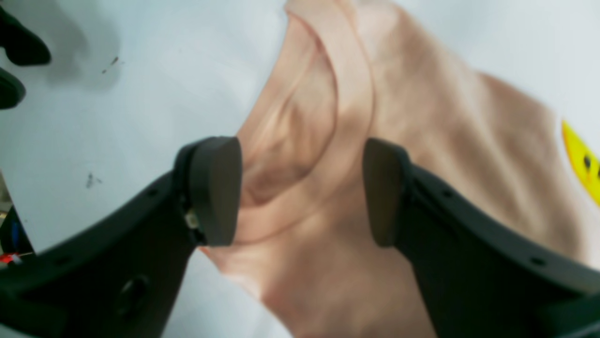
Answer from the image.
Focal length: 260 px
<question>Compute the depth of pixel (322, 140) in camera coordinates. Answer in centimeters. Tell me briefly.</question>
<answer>Along the camera's viewing axis, pixel (322, 140) is 19.6 cm out.</answer>
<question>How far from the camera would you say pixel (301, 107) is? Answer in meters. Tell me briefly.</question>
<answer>The camera is separated from pixel (301, 107) by 0.197 m.</answer>
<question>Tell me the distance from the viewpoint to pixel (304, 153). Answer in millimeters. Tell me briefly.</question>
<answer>Measured from the camera, pixel (304, 153) is 198 mm away.</answer>
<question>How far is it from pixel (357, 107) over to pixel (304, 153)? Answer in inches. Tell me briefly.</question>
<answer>distance from pixel (357, 107) to pixel (304, 153) is roughly 2.1 in</answer>
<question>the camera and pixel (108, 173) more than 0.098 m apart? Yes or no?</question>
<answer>Yes</answer>
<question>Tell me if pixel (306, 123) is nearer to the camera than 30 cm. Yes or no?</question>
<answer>Yes</answer>
